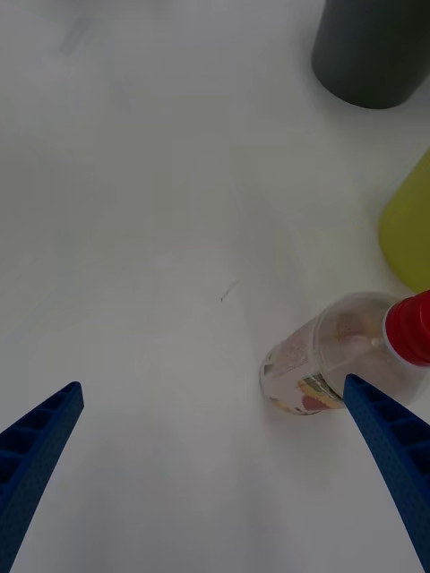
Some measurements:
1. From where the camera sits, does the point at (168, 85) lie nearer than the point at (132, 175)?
nope
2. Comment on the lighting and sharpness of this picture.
The lighting is dim and the picture is a little soft and grainy.
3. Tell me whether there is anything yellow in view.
Yes, part of a yellow object shows at the right edge.
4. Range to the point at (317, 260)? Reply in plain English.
It's about 37 cm away.
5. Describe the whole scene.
A pale, mostly empty surface is seen from above, with two dark blue gripper fingers reaching in from the lower corners. A clear bottle with a red cap and a printed label is near the right finger. Above it, a yellow object and a dark gray rounded object are partly cut off by the right side of the frame.
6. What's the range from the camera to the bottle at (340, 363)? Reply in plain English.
Depth: 18 cm.
